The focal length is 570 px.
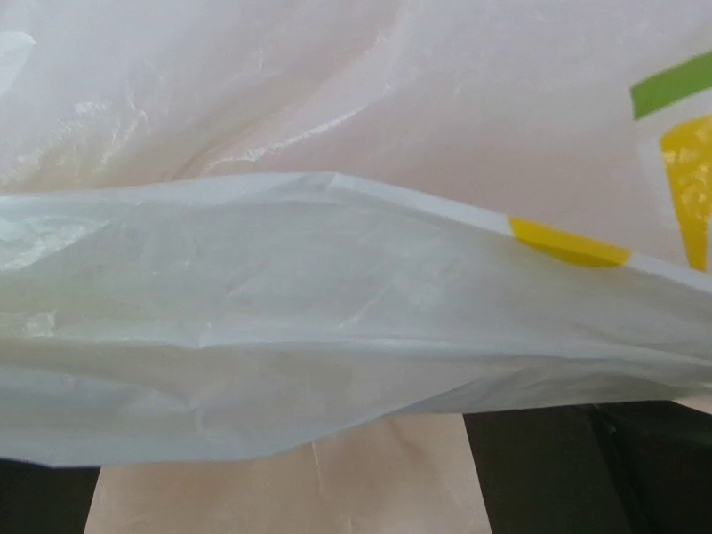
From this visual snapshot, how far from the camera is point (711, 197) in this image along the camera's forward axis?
224mm

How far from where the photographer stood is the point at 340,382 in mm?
105

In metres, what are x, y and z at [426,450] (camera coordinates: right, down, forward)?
(0.027, 0.074, 0.235)

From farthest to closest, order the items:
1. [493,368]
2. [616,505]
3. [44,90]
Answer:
[44,90]
[493,368]
[616,505]

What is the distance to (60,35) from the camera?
212 millimetres

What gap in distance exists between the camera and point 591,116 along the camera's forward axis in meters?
0.227

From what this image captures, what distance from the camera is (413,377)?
0.351 ft

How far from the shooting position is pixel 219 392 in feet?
0.331

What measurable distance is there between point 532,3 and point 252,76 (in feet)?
0.362

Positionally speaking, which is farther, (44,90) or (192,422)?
(44,90)

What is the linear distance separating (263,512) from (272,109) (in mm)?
161

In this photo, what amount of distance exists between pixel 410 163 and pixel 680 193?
9.9 cm

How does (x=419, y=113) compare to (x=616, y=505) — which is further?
(x=419, y=113)

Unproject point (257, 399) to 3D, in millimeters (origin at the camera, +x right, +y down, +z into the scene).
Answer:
(-18, 24, 102)

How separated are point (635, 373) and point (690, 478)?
0.158 feet

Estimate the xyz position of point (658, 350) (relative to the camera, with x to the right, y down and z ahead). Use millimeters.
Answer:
(55, 15, 112)

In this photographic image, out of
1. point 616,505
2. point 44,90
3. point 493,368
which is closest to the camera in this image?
point 616,505

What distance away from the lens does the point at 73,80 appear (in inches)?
8.32

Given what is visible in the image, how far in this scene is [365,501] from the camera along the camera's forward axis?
23.4cm

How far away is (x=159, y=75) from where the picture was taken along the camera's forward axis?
0.695ft

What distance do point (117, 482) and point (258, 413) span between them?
15.8 centimetres

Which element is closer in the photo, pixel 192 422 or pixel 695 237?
pixel 192 422
